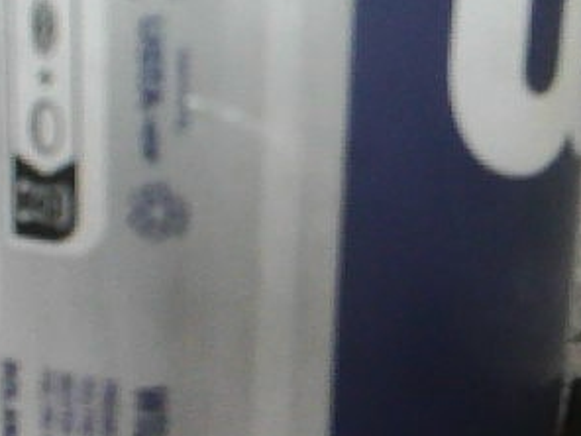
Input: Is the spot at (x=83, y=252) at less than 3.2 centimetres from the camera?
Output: no
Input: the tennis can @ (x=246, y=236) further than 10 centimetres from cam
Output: no
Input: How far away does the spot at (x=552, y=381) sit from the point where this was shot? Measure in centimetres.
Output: 9.2
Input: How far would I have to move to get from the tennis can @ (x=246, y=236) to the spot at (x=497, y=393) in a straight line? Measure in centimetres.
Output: 2.8
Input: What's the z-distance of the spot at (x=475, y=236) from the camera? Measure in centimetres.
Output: 7.8
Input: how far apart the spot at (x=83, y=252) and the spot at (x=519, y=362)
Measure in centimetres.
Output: 3.9
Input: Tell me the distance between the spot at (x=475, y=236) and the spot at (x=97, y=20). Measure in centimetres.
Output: 3.4
